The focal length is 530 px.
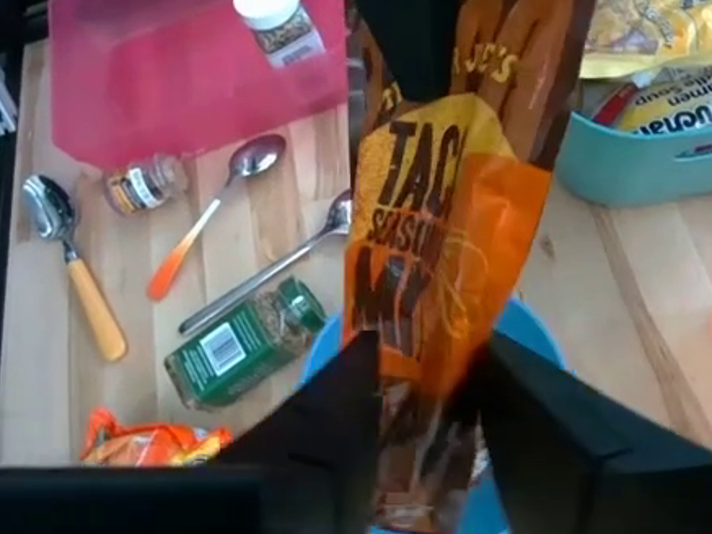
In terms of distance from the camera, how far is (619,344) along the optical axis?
1.102 feet

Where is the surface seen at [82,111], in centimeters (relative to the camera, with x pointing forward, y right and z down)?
(45.5, -22.7, -13.0)

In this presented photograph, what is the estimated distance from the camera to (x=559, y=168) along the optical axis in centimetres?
36.3

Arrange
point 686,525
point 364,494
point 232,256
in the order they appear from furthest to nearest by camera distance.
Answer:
1. point 232,256
2. point 364,494
3. point 686,525

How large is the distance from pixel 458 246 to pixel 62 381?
0.43m

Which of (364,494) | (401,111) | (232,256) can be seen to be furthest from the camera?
(232,256)

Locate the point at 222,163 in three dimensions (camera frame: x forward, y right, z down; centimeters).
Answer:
(46.3, -11.3, -8.9)

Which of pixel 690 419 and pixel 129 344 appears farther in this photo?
pixel 129 344

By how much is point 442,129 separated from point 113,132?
1.271ft

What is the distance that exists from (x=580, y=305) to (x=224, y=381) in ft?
0.80

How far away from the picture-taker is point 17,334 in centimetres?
45.7

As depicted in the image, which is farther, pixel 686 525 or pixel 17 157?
pixel 17 157

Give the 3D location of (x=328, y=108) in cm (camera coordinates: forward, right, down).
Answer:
(45.4, -2.3, -13.5)

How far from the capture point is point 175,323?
42.3cm

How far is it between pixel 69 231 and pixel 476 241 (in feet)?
1.54

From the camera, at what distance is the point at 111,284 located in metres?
0.45

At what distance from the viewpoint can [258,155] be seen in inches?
17.50

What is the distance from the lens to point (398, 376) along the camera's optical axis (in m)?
0.10

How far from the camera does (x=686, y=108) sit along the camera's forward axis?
30.9 cm

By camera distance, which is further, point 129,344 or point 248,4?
point 129,344

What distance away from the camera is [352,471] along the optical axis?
6.7 centimetres

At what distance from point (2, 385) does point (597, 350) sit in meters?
0.46

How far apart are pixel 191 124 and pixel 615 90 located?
313 millimetres
